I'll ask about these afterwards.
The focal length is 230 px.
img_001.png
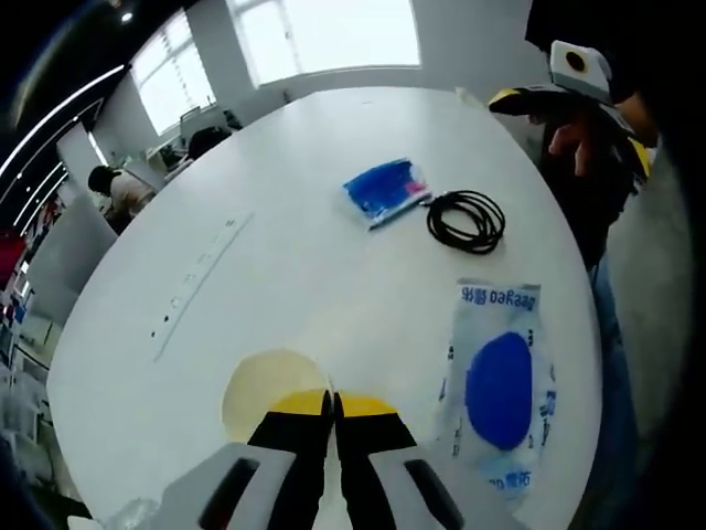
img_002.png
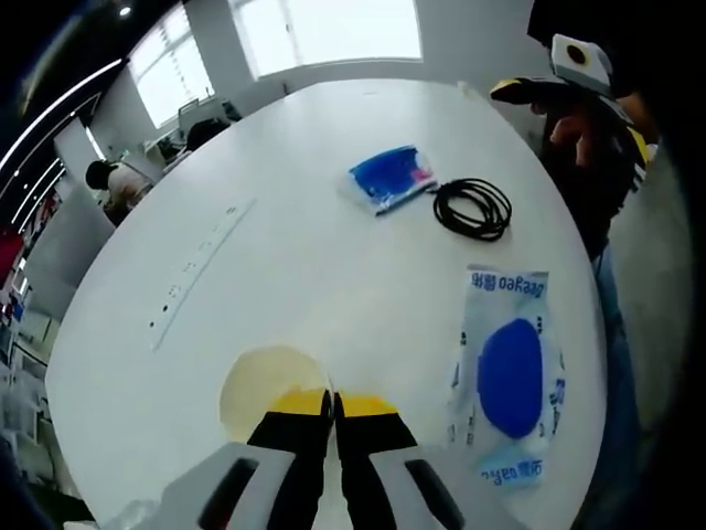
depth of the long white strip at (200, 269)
~31.6 cm
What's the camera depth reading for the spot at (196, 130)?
~161.7 cm
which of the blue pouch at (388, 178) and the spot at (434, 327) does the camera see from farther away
the blue pouch at (388, 178)
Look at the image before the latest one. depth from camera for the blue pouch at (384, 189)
~34.2 cm
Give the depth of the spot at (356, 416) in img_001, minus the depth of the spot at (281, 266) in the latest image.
-20.4 cm
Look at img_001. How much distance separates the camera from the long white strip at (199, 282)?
~32.2 cm
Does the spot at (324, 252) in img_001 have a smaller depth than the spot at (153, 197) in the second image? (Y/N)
Y
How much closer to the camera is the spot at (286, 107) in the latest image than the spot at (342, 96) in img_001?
12.6 cm
